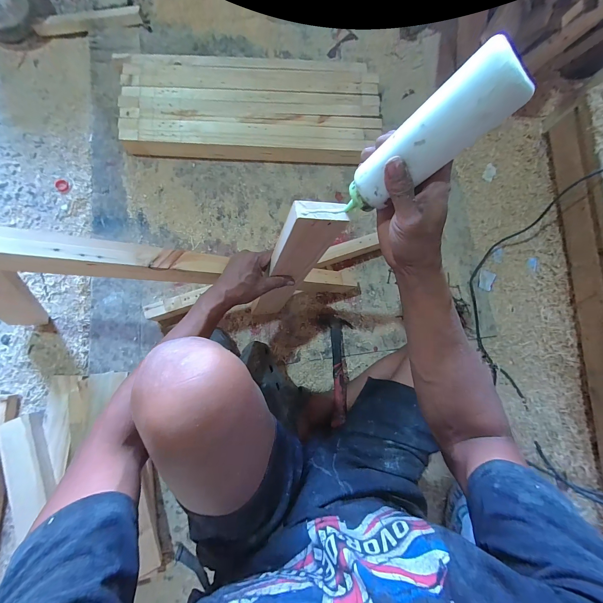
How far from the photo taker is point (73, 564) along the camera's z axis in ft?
0.682

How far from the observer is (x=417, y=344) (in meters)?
0.337

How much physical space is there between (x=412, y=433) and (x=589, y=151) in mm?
810

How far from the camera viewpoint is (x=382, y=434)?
51.0 cm

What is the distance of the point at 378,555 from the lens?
0.242m

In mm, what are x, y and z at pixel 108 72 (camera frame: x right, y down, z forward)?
(-567, -672, 774)

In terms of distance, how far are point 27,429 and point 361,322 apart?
33.80 inches

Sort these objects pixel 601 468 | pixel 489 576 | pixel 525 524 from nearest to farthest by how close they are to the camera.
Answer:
1. pixel 489 576
2. pixel 525 524
3. pixel 601 468

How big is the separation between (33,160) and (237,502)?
1.065 metres

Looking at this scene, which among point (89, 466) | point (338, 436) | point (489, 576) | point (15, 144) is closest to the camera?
point (489, 576)

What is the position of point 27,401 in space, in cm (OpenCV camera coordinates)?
(-68.3, 24.8, 65.5)

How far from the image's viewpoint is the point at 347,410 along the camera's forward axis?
24.82 inches

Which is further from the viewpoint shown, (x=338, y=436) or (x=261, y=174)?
(x=261, y=174)

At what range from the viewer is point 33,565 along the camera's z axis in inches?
8.07

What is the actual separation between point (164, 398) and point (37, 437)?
2.236 ft

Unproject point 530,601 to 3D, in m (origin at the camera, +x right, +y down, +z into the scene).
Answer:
(0.148, 0.194, 0.170)

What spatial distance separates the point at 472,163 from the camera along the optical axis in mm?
822

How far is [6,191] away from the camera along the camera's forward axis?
738 mm

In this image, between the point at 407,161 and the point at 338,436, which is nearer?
the point at 407,161

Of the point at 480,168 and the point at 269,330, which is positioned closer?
the point at 269,330

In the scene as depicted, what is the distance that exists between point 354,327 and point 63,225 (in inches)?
33.94

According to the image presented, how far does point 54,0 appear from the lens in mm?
829

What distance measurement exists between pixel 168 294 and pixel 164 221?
0.705ft
